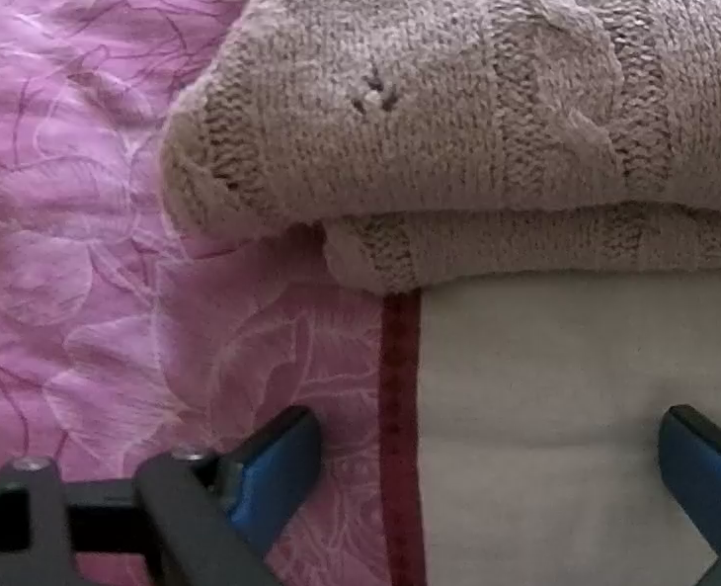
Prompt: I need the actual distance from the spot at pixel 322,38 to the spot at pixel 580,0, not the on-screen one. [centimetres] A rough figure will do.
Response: 5

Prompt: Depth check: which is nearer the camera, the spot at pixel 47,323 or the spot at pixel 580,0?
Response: spot at pixel 580,0

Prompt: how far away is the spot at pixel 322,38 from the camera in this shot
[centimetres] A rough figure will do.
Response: 14

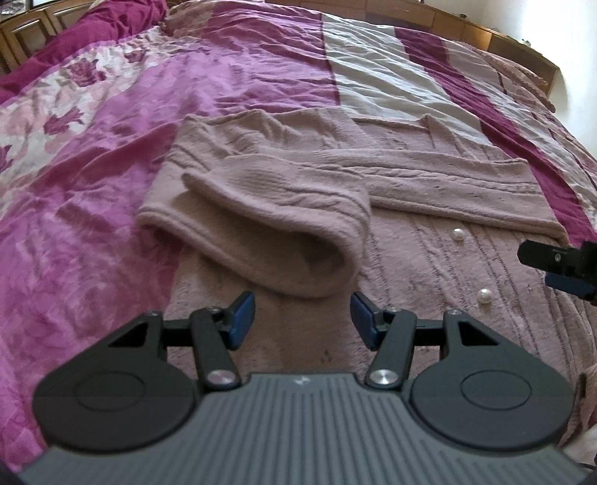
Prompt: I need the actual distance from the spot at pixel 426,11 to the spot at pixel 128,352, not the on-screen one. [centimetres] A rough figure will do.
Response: 274

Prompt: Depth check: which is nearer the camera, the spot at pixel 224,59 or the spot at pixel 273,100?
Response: spot at pixel 273,100

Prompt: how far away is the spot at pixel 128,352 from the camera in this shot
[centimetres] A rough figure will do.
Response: 6

